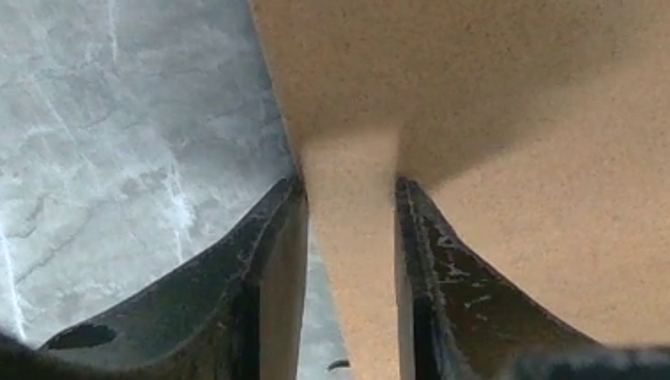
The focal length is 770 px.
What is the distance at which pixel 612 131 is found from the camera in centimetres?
14.2

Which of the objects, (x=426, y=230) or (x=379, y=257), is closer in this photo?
(x=426, y=230)

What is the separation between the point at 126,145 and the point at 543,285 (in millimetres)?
95

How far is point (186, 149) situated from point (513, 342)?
8.7 cm

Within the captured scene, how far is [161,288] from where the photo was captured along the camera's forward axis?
94 millimetres

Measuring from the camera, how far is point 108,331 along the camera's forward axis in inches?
3.11

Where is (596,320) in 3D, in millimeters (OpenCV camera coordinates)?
(63, 31, 183)

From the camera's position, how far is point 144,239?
16.2cm

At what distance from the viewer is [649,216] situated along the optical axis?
159mm

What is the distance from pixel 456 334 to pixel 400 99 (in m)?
0.07

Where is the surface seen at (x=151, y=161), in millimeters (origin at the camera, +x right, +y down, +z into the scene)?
(-34, -6, 147)

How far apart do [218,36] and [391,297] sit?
76mm

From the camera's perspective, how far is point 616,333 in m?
0.19

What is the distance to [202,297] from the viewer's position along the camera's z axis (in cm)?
8.9

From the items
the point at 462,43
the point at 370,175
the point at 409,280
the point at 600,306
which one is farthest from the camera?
the point at 600,306

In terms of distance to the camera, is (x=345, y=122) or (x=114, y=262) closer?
(x=345, y=122)

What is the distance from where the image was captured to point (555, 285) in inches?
6.84

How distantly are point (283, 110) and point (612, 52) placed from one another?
5.9 cm

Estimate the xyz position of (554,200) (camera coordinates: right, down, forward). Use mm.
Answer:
(45, 2, 155)

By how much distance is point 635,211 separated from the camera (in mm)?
158

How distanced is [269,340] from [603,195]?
88mm

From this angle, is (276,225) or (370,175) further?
(370,175)

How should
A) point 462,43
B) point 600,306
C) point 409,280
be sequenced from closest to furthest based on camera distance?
1. point 409,280
2. point 462,43
3. point 600,306
